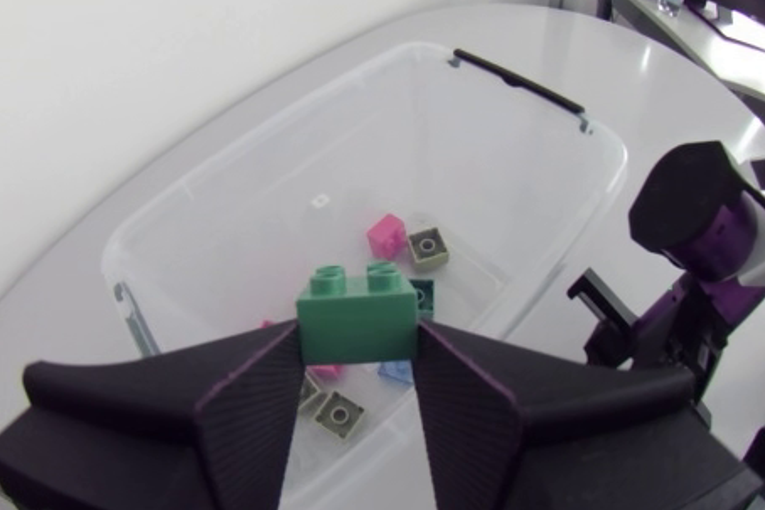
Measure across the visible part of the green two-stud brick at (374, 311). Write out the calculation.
Actual span ≈ 3.1 cm
Edges: (299, 318), (420, 308)
Span in the image = √((420 − 299)² + (318 − 308)²) = 121 px
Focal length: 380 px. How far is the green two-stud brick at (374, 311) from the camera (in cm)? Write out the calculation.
Depth = focal length × actual span / span in the image = 380 × 3.1 / 121 = 9.7 cm
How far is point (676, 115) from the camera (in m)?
0.448
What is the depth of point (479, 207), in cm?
33.9
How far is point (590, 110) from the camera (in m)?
0.469
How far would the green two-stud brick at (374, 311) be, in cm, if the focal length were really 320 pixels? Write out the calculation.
Depth = focal length × actual span / span in the image = 320 × 3.1 / 121 = 8.2 cm
